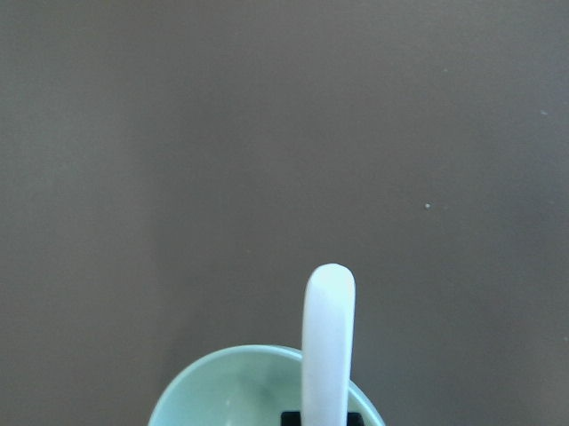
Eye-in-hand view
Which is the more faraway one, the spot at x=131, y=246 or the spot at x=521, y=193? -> spot at x=131, y=246
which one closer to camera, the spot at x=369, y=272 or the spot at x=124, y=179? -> spot at x=369, y=272
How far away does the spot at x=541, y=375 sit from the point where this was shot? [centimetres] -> 20.5
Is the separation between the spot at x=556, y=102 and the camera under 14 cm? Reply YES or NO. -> NO
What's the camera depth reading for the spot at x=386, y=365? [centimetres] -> 23.0
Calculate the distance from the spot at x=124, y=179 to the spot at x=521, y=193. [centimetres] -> 25.6
